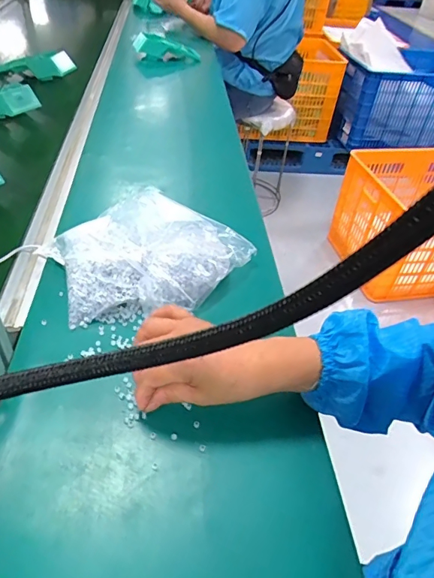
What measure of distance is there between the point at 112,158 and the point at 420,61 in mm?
2258

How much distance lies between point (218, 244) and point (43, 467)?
0.319 m

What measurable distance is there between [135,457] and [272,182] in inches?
85.29

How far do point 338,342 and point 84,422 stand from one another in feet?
0.787

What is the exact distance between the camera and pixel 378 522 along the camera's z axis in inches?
19.45

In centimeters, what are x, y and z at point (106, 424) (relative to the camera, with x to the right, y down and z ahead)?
(-9.9, 12.3, 38.9)

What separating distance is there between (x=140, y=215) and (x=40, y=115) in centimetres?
55.2

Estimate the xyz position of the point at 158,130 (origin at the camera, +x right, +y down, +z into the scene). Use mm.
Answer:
(-114, -312, 846)

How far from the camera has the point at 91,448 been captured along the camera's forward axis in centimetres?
37.1

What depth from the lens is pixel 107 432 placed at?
1.257 feet

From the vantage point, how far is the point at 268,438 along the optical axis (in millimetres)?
398

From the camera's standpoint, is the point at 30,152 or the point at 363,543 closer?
the point at 363,543

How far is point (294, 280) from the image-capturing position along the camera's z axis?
2.097m

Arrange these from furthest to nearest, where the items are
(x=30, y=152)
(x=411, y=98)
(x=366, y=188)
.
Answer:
(x=411, y=98) > (x=366, y=188) > (x=30, y=152)

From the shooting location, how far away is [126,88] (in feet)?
3.320

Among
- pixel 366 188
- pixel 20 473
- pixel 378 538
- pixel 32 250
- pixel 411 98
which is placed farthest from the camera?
pixel 411 98

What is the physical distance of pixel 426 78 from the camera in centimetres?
216.6

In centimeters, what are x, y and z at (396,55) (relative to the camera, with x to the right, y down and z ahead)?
(100.9, -131.2, 241.4)

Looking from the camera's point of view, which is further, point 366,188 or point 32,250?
point 366,188

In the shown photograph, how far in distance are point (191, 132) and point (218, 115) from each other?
131 millimetres

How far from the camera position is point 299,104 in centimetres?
228.1

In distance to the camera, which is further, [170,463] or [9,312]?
[9,312]

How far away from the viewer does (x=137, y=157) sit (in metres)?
0.815
